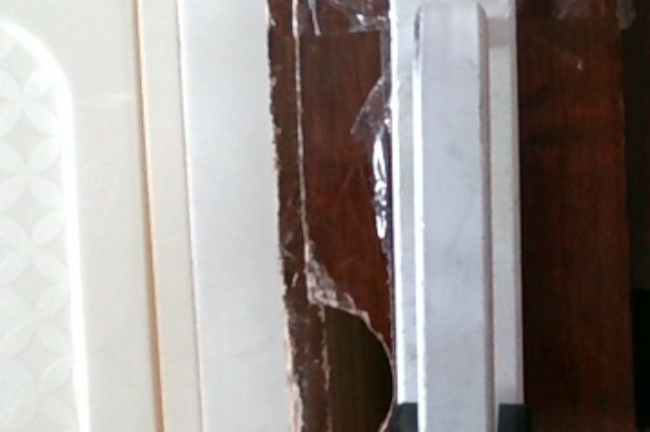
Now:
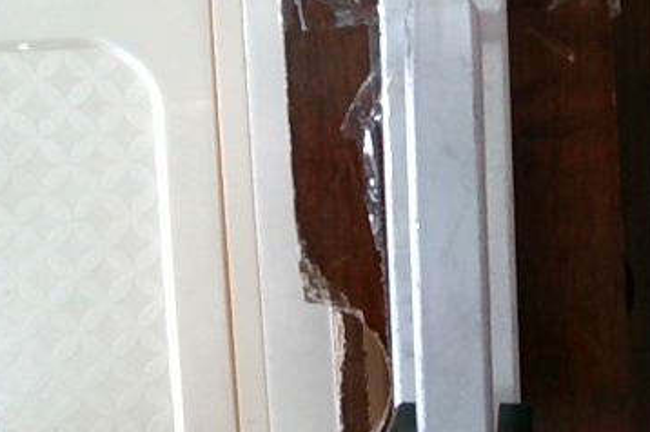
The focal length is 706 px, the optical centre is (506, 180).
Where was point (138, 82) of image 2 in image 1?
[41, 70]
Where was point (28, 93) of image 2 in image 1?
out of view
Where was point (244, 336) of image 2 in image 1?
[175, 407]
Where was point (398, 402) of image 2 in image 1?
on the gripper
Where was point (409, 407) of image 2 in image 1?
on the gripper
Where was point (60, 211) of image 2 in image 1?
out of view
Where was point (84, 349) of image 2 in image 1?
out of view
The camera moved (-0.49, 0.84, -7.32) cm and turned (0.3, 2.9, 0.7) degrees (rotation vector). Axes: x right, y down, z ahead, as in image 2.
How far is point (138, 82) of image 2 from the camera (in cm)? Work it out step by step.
Same point in image 1: (41, 70)
Lens distortion: small
Corrected for the turn = (41, 70) rotated by (-0.3, -2.9, -0.7) degrees = (-13, 76)
Shift in x = -13 - 138 = -151 px
Pixels from centre = -13 - 506 = -519 px
Depth = (focal length * move right - pixels from centre * move ahead) / shift = (706 * (-0.49) - (-519) * (-7.32)) / (-151) = (-345.94 - 3799.08) / (-151) = -4145.02 / (-151) = 27.5 cm
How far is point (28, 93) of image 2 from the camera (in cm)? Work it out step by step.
Same point in image 1: out of view, so can't triangulate
Depth ≈ 26.7 cm
